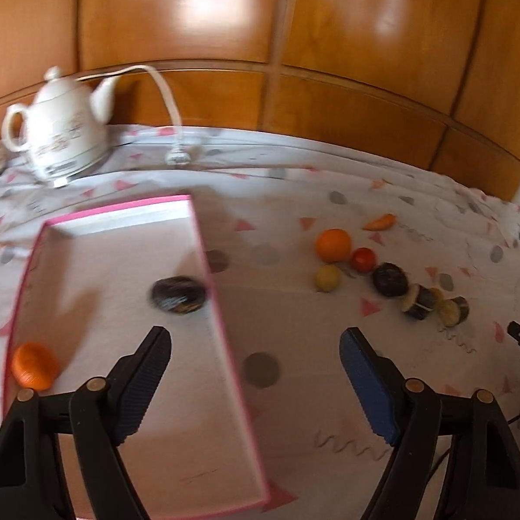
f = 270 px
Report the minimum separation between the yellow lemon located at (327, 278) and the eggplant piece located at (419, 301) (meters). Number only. 0.075
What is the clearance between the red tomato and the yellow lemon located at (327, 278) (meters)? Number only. 0.035
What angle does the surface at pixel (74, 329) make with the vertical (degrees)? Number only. 88
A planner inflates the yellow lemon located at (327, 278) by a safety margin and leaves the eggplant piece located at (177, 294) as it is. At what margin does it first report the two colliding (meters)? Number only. 0.110
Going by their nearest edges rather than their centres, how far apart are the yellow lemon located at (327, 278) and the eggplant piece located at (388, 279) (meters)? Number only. 0.042
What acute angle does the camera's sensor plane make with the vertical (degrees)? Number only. 47
